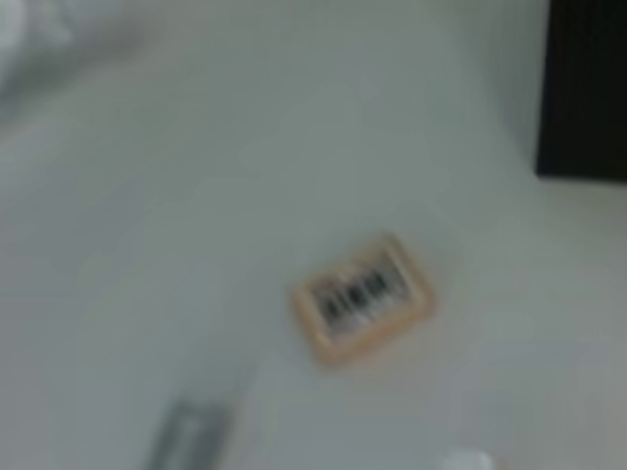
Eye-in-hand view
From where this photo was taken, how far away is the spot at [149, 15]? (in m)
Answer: 0.363
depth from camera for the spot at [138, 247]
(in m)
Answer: 0.337
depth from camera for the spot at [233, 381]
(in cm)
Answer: 32.0
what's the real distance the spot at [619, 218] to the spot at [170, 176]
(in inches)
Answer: 4.7
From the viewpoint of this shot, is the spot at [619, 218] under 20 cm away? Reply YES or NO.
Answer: NO
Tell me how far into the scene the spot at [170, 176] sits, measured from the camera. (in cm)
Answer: 34.3
